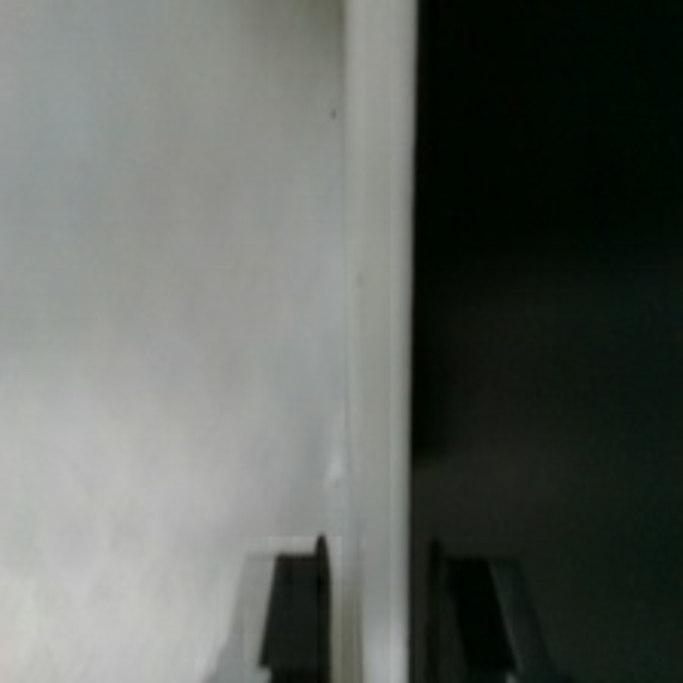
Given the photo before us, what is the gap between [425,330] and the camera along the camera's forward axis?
0.106 m

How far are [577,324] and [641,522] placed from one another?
0.033 m

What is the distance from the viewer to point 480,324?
99 millimetres

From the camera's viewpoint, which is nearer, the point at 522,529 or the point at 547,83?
the point at 547,83

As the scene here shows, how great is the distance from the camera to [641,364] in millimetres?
99

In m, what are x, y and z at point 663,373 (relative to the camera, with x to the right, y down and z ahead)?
(0.065, 0.004, 0.100)

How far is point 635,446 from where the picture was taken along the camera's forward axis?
0.338ft

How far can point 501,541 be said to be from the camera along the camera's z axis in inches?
4.38

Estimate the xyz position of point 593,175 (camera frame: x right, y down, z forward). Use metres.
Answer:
(0.046, -0.017, 0.090)

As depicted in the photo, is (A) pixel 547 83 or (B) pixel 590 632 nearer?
(A) pixel 547 83

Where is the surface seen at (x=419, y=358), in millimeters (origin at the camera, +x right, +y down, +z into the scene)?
(16, 3, 107)

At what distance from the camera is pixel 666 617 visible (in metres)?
0.113

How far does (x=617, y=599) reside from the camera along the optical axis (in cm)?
11.1

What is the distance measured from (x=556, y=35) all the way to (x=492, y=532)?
6.1 cm

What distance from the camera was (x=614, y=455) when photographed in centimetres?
10.3

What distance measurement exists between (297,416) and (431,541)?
1.42 inches

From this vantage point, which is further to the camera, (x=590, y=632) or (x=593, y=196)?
(x=590, y=632)

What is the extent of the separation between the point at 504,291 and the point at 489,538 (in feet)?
0.118

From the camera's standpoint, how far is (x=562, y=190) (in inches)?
3.56

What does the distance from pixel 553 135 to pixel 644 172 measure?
0.019 metres
